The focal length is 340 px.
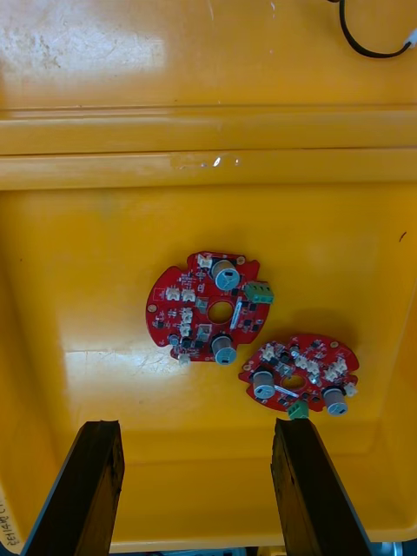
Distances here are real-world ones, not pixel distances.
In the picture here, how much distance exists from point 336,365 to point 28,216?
0.814 ft

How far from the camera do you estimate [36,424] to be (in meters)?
0.287

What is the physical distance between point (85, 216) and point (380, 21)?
8.19 inches

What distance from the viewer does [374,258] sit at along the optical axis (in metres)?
0.245

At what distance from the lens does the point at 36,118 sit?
14.6 cm

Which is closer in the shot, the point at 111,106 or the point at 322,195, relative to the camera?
the point at 111,106

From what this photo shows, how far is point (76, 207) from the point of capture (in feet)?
0.735

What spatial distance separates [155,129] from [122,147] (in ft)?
0.055

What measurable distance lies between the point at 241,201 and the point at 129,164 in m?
0.093

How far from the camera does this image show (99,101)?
200mm

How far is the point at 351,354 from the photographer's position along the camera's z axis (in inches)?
10.24

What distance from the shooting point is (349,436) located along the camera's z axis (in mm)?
318

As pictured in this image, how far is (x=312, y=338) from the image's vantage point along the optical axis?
254 millimetres

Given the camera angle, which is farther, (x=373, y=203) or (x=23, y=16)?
(x=373, y=203)

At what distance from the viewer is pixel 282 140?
151 millimetres

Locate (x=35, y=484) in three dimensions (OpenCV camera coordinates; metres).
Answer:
(-0.139, 0.181, 0.283)

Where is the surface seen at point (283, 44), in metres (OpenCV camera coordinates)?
(0.047, -0.127, 0.191)

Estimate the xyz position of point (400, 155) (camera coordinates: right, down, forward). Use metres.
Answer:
(0.091, -0.052, 0.154)

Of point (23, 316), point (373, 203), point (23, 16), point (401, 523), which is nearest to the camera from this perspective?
point (23, 16)

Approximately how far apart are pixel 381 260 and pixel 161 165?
0.589 ft

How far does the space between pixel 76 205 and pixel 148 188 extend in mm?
49

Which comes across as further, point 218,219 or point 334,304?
point 334,304

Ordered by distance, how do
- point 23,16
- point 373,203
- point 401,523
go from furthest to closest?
point 401,523
point 373,203
point 23,16
